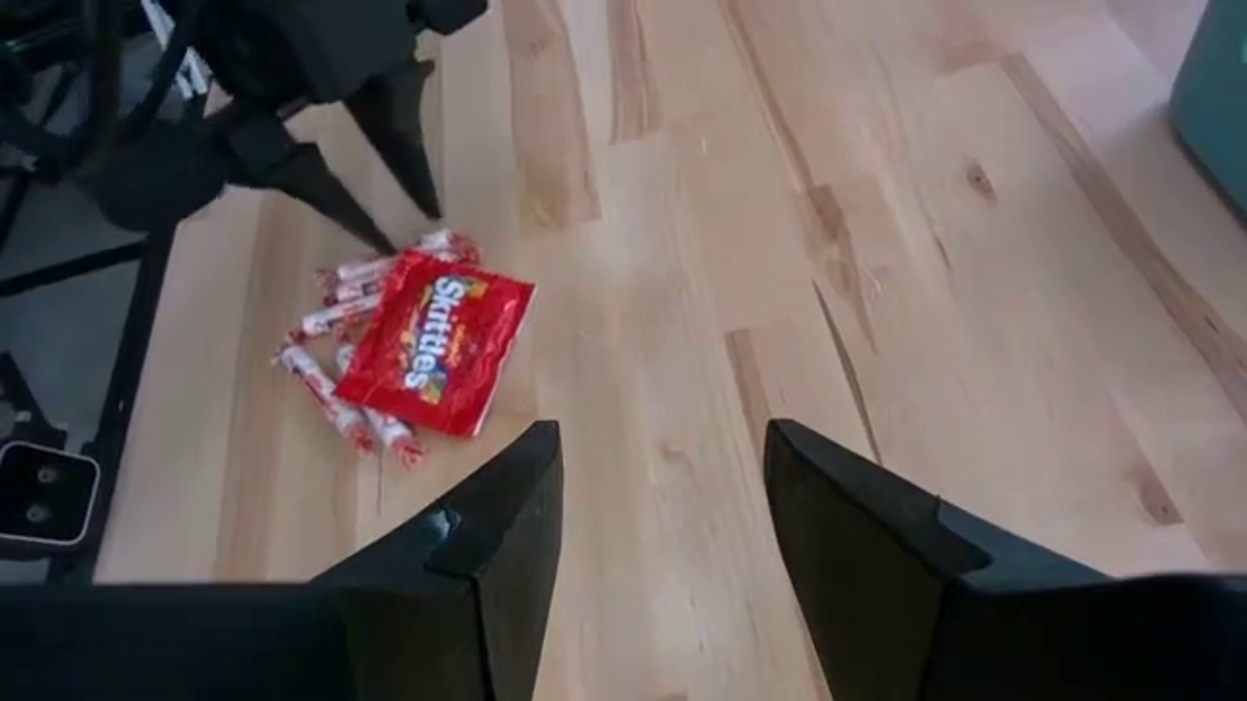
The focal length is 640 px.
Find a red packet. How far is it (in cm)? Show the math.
Location: (435, 347)
Endpoints: (404, 418), (464, 266)
Apparent size = √((464 − 404)² + (418 − 266)²) = 163 px
True size ≈ 8.1 cm
Depth = focal length × true size / apparent size = 640 × 8.1 / 163 = 31.8 cm
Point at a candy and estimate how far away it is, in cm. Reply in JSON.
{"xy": [301, 363], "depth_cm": 31.4}
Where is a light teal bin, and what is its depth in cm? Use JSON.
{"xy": [1210, 88], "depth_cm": 23.7}
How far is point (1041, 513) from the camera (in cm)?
21.9
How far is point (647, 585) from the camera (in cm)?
24.0
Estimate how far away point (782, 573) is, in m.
0.231
